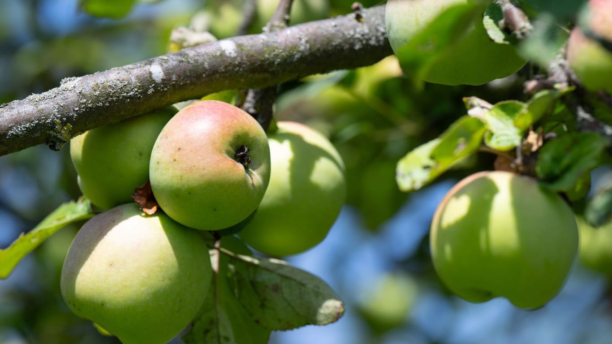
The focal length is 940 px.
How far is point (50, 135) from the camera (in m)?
0.42
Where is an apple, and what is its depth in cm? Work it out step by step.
Location: (503, 239)
Opposite edges: (432, 222), (574, 258)
Size in pixels = sqrt((574 - 432)^2 + (258 - 222)^2) = 146 px
Actual size ≈ 7.4 cm
Depth = focal length * actual size / size in pixels = 940 * 7.4 / 146 = 47.6 cm
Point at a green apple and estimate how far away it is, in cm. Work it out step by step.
Location: (136, 274)
Opposite edges: (64, 262), (207, 286)
Size in pixels = sqrt((207 - 64)^2 + (286 - 262)^2) = 145 px
Actual size ≈ 6.7 cm
Depth = focal length * actual size / size in pixels = 940 * 6.7 / 145 = 43.4 cm
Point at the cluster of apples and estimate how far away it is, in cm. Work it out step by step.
Location: (190, 205)
Opposite edges: (60, 281), (325, 137)
Size in pixels = sqrt((325 - 60)^2 + (281 - 137)^2) = 302 px
Actual size ≈ 14.0 cm
Depth = focal length * actual size / size in pixels = 940 * 14.0 / 302 = 43.6 cm
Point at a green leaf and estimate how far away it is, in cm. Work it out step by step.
Location: (281, 294)
Opposite edges: (229, 273), (339, 317)
Size in pixels = sqrt((339 - 229)^2 + (317 - 273)^2) = 118 px
Actual size ≈ 6.2 cm
Depth = focal length * actual size / size in pixels = 940 * 6.2 / 118 = 49.4 cm
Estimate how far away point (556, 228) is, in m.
0.47
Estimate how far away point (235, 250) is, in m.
0.51
